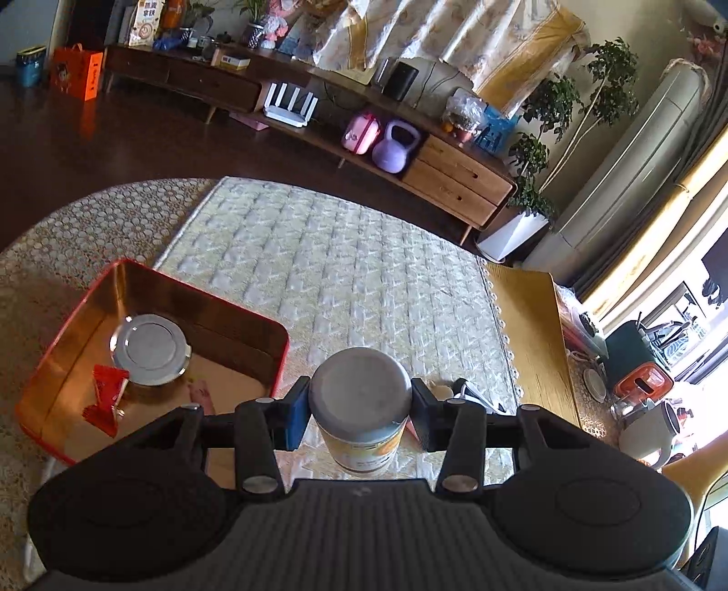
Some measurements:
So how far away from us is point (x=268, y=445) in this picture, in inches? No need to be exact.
3
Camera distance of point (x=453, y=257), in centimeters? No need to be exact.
64
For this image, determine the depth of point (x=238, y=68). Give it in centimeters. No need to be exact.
134
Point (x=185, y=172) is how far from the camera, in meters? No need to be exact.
1.23
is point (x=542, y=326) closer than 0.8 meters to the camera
Yes.
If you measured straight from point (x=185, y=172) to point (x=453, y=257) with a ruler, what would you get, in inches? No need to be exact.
47
